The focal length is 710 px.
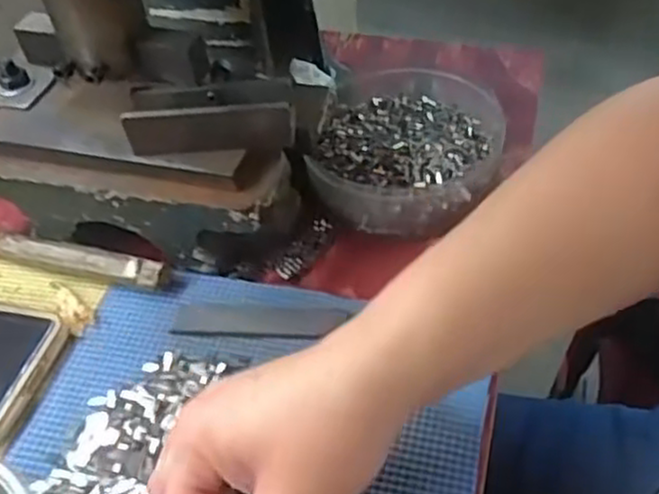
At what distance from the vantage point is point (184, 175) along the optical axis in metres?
0.407

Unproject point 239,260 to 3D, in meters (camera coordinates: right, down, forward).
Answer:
(-0.055, 0.006, 0.464)

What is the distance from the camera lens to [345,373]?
0.271 meters

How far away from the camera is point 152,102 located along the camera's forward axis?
1.342 feet

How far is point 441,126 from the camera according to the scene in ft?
1.660

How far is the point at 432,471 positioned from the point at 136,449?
14.4 cm

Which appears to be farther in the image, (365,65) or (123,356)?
(365,65)

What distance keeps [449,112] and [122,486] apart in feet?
1.040

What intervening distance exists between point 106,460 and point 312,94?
240mm

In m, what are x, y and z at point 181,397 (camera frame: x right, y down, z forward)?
(-0.074, 0.075, 0.391)

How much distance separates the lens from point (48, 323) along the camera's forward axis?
428 mm

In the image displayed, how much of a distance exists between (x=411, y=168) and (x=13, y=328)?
9.98 inches

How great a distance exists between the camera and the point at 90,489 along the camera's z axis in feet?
1.196

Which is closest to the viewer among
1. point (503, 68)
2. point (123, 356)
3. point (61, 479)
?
point (61, 479)

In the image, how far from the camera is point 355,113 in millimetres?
530

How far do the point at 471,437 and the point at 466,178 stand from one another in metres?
0.165

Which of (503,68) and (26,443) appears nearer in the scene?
(26,443)

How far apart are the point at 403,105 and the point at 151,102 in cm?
20.1

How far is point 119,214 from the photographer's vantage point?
43.4 centimetres

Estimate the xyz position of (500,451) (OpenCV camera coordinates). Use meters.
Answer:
(0.119, 0.136, 0.499)

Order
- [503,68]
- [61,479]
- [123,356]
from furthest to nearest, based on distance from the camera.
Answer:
1. [503,68]
2. [123,356]
3. [61,479]

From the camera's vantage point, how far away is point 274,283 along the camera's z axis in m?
0.446
